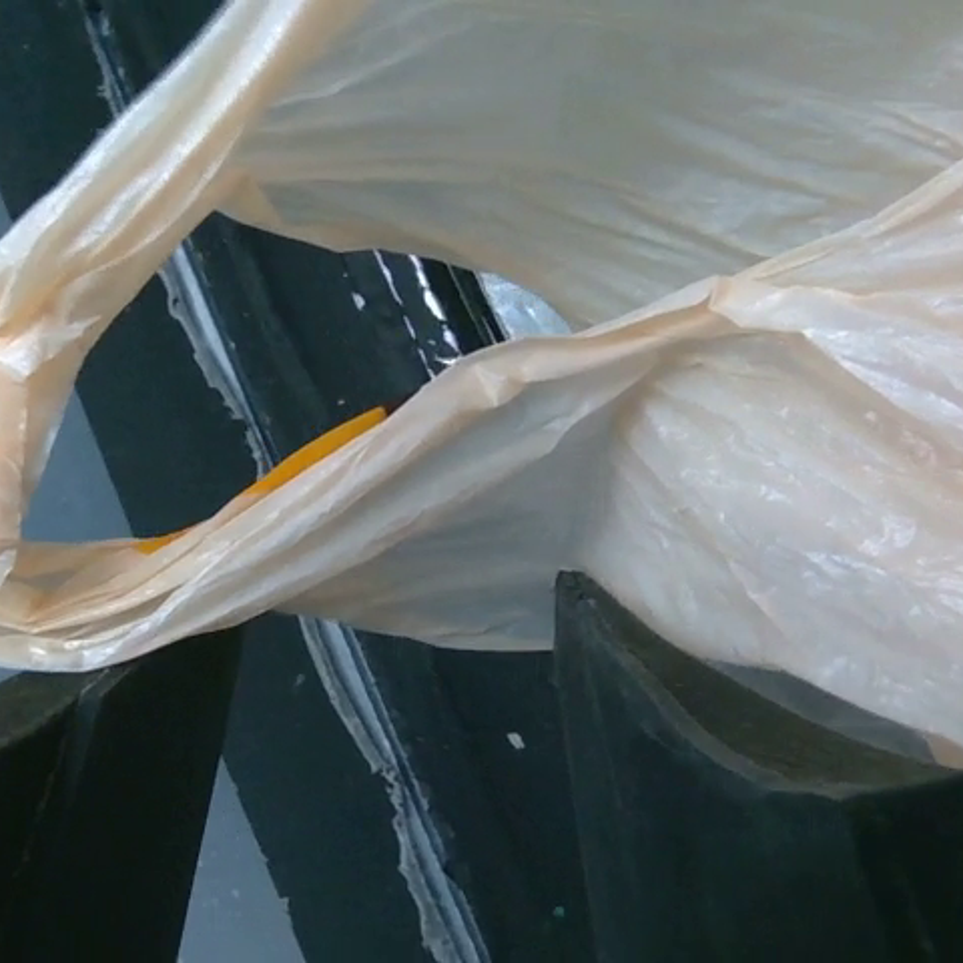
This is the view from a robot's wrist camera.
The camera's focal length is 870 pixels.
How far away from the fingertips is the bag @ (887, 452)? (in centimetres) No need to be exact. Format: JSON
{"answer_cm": 9}

